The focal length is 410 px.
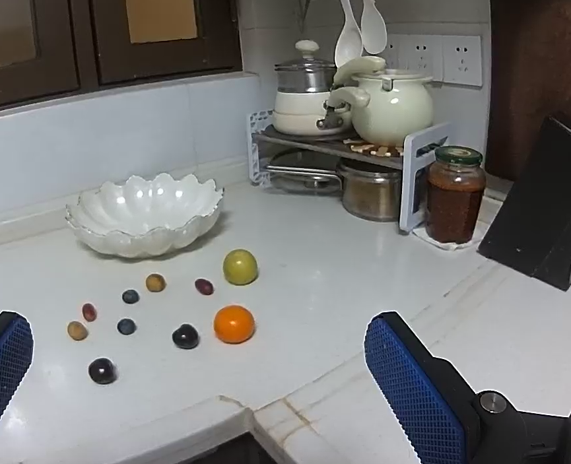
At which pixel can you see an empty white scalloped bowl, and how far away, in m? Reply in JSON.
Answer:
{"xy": [145, 213], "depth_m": 0.769}

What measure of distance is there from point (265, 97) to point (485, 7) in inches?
21.85

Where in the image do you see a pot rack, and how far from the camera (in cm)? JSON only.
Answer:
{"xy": [338, 142], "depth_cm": 76.1}

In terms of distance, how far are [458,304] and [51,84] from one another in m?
0.823

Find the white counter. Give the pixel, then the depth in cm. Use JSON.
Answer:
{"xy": [292, 334], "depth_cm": 46.7}

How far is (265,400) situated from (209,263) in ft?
0.954

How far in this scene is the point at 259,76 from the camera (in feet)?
2.986

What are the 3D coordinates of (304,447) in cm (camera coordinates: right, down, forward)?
(2.5, 18.8, 32.2)

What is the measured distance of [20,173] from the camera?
0.654 meters

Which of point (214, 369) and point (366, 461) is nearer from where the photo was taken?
point (366, 461)

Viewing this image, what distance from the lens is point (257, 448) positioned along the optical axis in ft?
1.244

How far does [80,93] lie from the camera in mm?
733

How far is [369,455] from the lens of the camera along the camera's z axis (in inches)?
12.30

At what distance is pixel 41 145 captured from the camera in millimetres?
662

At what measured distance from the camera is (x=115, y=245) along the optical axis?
22.67 inches

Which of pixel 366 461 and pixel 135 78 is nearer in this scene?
pixel 366 461

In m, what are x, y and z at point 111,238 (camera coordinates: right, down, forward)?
(-0.254, 0.013, 0.563)

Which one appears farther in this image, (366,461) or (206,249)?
(206,249)

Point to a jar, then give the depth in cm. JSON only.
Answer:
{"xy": [455, 195], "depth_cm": 60.8}

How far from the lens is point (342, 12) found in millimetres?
720

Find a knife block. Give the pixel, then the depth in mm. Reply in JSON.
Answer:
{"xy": [550, 215], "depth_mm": 492}

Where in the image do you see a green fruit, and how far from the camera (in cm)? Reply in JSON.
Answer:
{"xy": [239, 266], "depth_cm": 55.0}

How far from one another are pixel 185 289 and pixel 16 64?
22.47 inches
